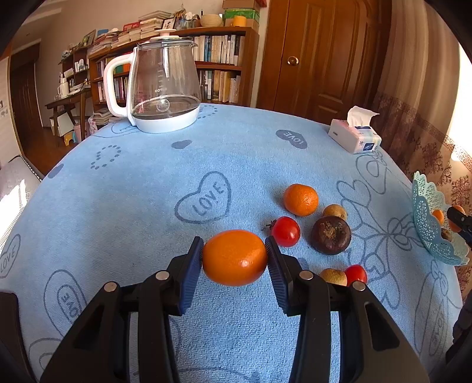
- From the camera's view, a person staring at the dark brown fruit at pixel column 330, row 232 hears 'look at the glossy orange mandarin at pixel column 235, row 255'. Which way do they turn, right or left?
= left
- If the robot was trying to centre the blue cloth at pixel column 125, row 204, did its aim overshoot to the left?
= no
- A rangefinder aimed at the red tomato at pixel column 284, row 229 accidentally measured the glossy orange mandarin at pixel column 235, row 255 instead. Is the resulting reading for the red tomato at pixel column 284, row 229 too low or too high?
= too low
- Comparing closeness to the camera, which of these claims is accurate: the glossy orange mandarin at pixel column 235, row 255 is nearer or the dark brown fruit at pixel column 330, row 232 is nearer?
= the glossy orange mandarin is nearer
